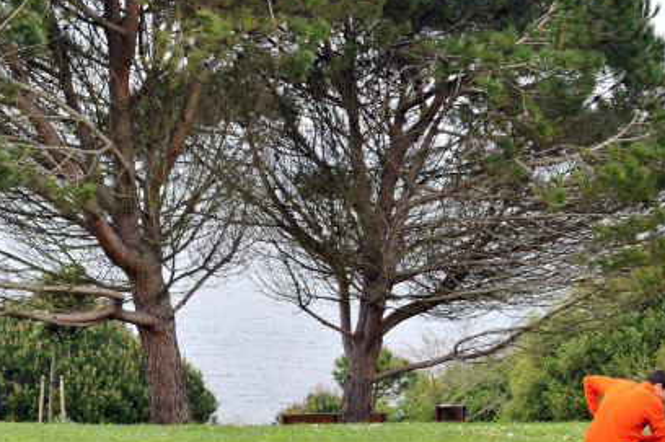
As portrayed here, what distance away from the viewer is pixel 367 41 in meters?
19.9

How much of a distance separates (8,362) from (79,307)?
6.45 meters

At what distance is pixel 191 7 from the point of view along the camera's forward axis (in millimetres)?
17977

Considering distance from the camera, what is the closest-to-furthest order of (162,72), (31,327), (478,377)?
(162,72) < (31,327) < (478,377)

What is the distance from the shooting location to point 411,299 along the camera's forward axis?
68.6ft

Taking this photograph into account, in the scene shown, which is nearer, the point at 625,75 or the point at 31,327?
the point at 625,75

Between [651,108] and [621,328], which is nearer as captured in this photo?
[651,108]

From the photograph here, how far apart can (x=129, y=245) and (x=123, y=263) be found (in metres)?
0.33

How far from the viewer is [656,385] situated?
33.9 ft

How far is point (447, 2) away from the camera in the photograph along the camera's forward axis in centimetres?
1957

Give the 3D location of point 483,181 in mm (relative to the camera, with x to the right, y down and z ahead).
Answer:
(2741, -723, 20173)

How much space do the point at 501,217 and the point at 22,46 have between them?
29.4 feet

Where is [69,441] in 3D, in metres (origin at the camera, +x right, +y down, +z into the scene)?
(-3.35, 2.79, 14.03)

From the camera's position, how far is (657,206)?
19.8m

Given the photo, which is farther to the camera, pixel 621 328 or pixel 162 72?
pixel 621 328

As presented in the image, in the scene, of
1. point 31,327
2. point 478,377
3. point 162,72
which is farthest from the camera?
point 478,377

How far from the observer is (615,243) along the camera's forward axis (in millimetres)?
19068

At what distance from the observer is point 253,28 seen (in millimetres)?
16779

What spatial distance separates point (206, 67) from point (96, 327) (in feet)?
35.5

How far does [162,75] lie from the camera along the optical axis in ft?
58.4

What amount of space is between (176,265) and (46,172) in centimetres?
527

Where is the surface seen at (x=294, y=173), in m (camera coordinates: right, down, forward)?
(-0.74, -0.91, 21.07)

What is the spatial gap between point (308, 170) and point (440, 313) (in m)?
4.17
